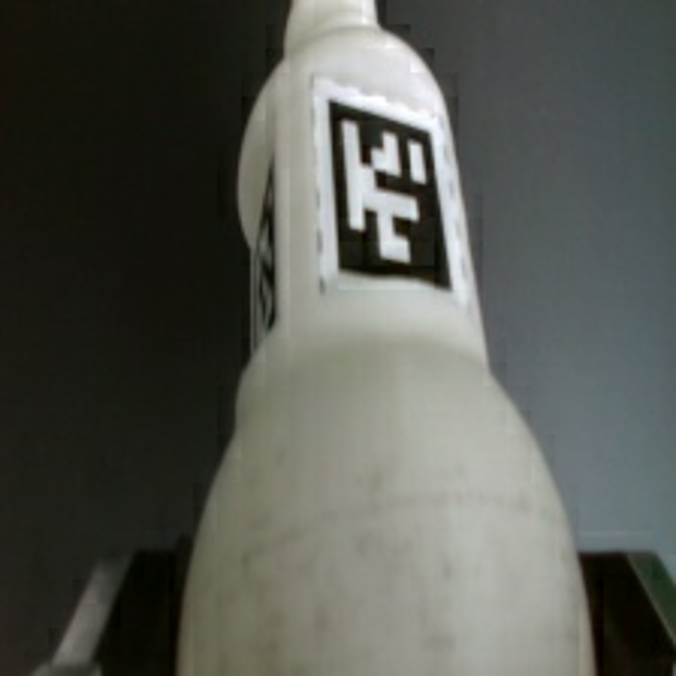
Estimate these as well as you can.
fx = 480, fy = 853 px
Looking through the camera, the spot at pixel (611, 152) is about 18.1 centimetres away.
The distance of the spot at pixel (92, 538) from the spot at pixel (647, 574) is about 16.3 centimetres.
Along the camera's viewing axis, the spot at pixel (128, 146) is 17.1 centimetres out.
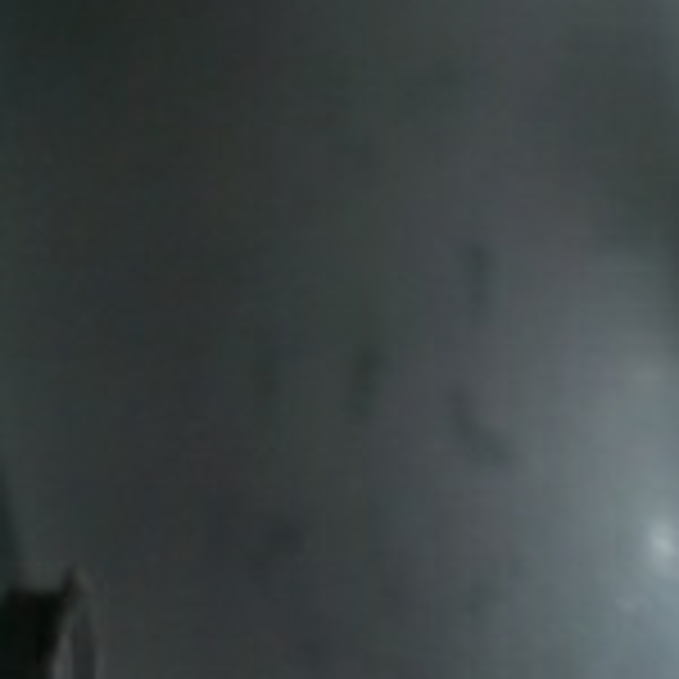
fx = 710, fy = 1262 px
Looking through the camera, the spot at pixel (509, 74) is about 20.3 centimetres away.
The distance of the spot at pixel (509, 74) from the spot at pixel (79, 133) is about 12.4 centimetres.
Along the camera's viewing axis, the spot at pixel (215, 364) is 21.9 centimetres out.
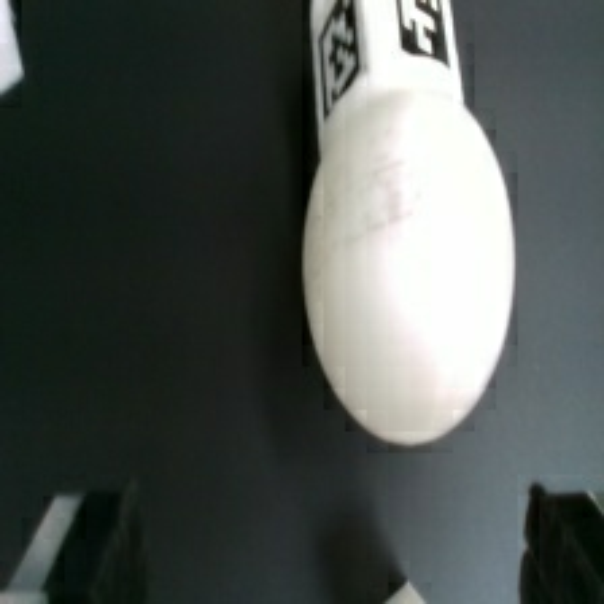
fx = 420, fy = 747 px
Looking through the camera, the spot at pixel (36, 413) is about 15.6 centimetres away.
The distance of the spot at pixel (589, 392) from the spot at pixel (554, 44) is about 7.7 centimetres.
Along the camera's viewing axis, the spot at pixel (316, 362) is 15.7 centimetres out.
